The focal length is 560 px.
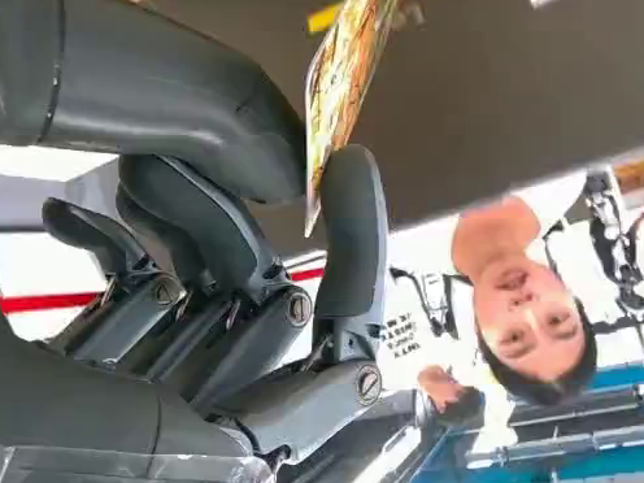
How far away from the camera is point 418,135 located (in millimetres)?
279

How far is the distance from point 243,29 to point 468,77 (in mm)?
155

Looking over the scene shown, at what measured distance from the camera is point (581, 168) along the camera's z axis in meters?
0.238

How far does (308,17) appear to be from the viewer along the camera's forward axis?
0.335m

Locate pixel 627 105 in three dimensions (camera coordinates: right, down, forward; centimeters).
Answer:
(13.0, -5.8, 23.8)

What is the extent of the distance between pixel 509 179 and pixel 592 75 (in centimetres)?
5.8

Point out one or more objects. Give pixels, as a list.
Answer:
- thin yellow patterned card (351,57)

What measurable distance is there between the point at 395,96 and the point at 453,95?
0.102 feet

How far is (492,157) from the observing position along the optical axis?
258 mm

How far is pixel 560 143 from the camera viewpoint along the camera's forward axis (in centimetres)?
24.5

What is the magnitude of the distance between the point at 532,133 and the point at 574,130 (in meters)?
0.017

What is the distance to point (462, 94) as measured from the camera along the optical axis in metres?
0.275

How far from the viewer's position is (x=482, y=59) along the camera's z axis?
0.275 m

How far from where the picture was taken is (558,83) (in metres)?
0.254

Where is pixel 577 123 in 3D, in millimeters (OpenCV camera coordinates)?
(112, -51, 245)
